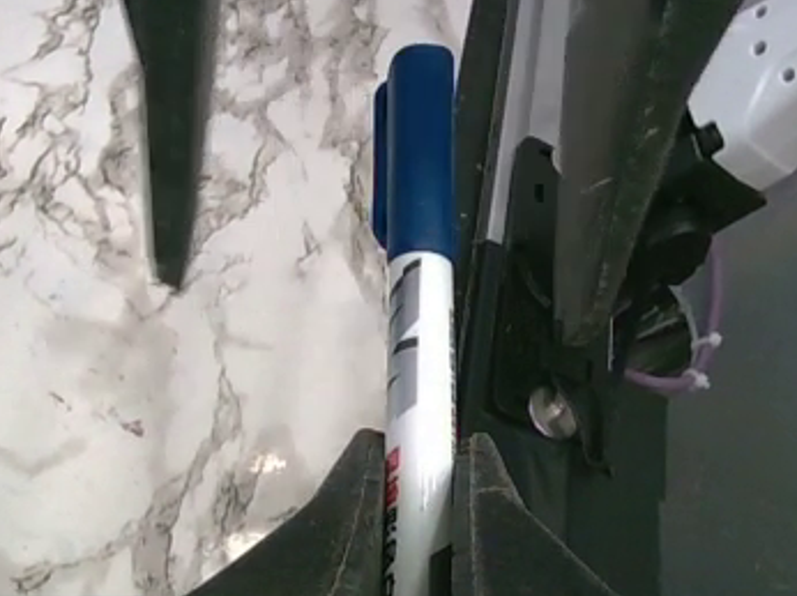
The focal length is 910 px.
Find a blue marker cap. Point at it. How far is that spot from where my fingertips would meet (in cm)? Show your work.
Where the fingertips would meet: at (428, 456), depth: about 14.9 cm
Blue marker cap: at (422, 72), depth: about 15.0 cm
Ahead = object depth - fingertip depth = 15.0 - 14.9 = 0.1 cm
Right of the fingertips: about -0.1 cm
Down from the fingertips: about -6.4 cm
Distance = sqrt(ahead^2 + right^2 + down^2) = sqrt(0.1^2 + (-0.1)^2 + (-6.4)^2) = 6.4 cm
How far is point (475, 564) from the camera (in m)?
0.09
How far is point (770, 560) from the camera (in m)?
0.51
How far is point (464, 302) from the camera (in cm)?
49.0
